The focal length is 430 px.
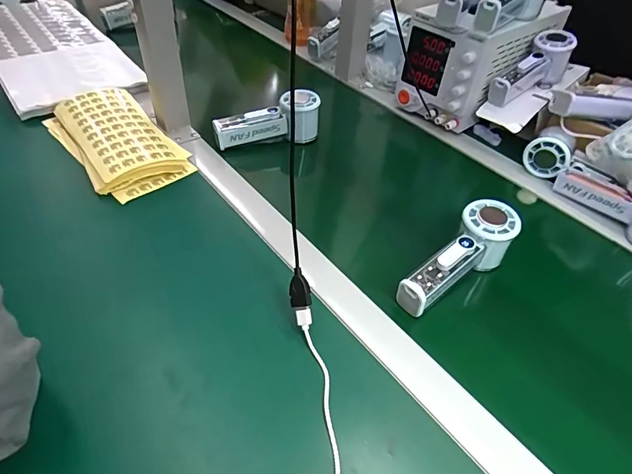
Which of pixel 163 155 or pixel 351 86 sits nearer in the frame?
pixel 163 155

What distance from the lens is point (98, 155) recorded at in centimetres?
53.8

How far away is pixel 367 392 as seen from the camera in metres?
0.357

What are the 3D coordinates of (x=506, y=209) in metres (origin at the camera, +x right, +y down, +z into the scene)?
(0.201, -0.029, 0.450)

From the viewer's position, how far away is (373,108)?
0.783m

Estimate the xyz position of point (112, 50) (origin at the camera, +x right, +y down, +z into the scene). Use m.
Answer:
(-0.380, -0.348, 0.794)

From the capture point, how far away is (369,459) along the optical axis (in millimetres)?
320

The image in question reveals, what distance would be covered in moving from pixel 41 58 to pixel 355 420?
0.814 meters

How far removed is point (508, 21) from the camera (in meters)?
0.562

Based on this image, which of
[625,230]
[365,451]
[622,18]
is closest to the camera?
[365,451]

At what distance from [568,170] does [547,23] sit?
0.791 feet

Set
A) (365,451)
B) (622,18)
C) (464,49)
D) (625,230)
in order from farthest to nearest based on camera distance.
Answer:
1. (622,18)
2. (464,49)
3. (625,230)
4. (365,451)

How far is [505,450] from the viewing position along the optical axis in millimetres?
329

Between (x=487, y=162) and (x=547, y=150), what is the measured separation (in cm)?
7.8

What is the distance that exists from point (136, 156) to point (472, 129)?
0.491 metres

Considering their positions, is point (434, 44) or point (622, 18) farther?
point (622, 18)

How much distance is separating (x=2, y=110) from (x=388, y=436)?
72.0 centimetres

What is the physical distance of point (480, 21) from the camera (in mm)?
542

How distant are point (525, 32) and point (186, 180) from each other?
1.694 feet

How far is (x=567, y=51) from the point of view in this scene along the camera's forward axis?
2.006 ft

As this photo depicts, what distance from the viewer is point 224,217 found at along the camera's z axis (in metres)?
0.526

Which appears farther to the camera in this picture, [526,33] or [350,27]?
[350,27]

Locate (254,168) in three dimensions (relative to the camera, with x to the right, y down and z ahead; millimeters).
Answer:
(-95, -104, 650)
